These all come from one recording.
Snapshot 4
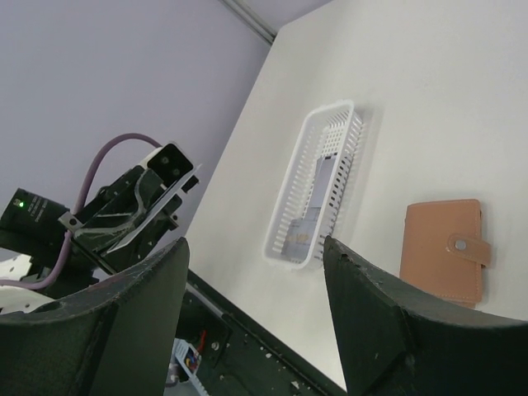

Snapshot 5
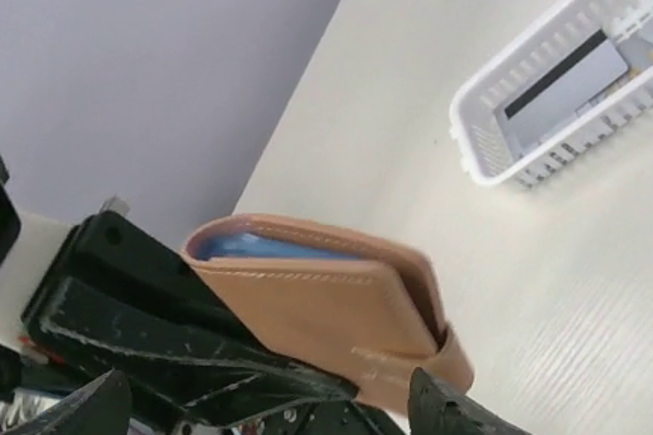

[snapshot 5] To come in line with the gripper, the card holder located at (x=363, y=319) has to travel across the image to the left.
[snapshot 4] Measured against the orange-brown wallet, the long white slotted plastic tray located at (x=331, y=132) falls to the left in the image.
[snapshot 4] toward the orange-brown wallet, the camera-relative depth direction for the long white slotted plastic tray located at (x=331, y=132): closer
